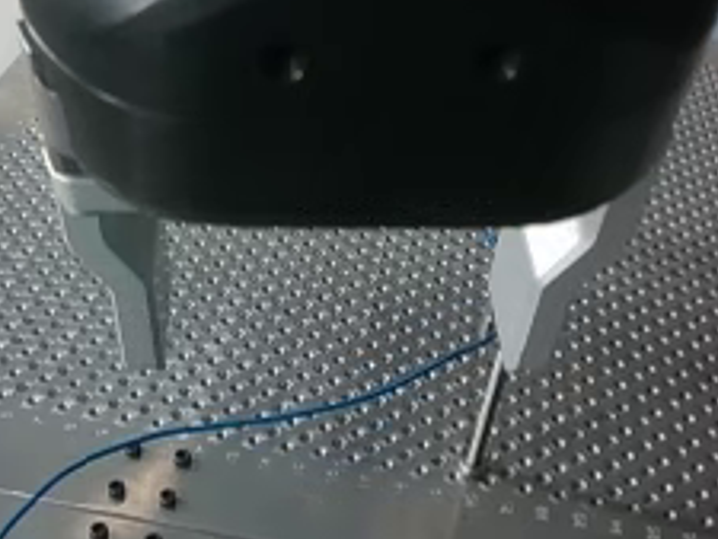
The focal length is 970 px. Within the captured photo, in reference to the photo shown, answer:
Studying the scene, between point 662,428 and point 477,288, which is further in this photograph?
point 477,288

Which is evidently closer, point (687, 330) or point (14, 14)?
point (687, 330)

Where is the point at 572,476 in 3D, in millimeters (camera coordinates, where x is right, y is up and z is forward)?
(124, -121, 578)

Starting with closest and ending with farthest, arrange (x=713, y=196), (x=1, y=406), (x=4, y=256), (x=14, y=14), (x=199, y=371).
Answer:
(x=1, y=406), (x=199, y=371), (x=4, y=256), (x=713, y=196), (x=14, y=14)

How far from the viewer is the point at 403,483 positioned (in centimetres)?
56.0

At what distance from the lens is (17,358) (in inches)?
23.80

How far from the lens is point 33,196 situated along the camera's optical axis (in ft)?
2.441

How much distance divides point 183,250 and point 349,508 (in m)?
0.256

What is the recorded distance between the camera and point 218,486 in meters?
0.544

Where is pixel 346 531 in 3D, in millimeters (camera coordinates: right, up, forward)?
(-7, -144, 530)

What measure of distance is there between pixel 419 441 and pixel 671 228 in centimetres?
31.8

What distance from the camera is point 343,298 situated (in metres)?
0.684

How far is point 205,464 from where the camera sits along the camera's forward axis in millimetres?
555

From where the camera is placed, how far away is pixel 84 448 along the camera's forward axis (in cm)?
55.5

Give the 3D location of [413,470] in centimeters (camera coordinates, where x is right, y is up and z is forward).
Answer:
(3.2, -11.8, 56.9)

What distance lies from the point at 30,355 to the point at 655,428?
1.299 feet

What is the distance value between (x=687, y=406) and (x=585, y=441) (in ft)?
0.257

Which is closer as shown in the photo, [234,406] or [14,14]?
[234,406]

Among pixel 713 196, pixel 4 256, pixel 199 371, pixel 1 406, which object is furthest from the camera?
pixel 713 196

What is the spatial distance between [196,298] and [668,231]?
1.223 ft

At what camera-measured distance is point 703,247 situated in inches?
30.37

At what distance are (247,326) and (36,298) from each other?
148mm

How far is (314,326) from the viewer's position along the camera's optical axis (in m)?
0.657
